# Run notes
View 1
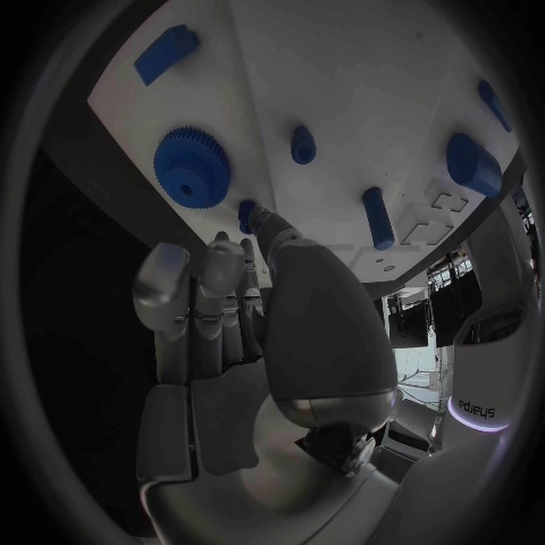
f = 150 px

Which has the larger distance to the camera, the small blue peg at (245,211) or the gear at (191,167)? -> small blue peg
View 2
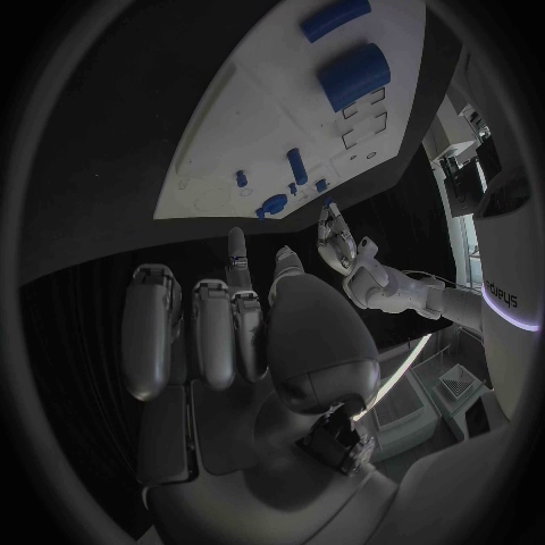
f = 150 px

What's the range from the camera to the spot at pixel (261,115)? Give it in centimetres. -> 11
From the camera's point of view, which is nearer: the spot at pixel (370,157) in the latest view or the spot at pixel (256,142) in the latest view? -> spot at pixel (256,142) in the latest view
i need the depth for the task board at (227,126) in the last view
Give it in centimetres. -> 11
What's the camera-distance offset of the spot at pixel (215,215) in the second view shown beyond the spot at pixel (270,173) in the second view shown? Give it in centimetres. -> 9
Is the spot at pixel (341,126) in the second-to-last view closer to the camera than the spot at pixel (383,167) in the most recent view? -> Yes.
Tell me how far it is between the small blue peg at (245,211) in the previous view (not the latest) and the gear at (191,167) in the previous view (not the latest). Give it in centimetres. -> 6
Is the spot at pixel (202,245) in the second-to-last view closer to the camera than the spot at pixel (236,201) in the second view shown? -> Yes.
